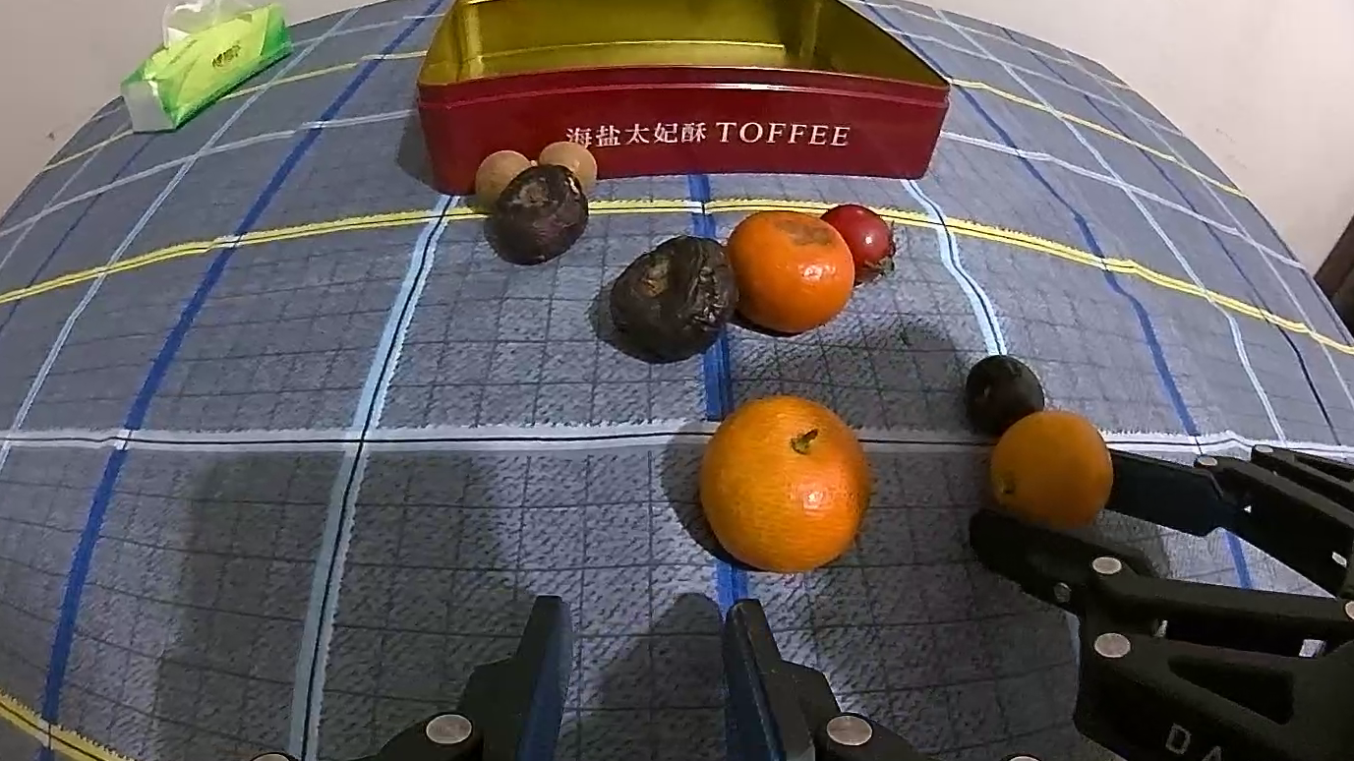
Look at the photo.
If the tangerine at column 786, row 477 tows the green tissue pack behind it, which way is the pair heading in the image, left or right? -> Right
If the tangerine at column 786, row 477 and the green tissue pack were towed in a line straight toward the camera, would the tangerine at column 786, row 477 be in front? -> Yes
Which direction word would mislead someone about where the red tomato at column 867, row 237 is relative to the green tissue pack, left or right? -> Left
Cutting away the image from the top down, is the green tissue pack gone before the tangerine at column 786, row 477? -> Yes
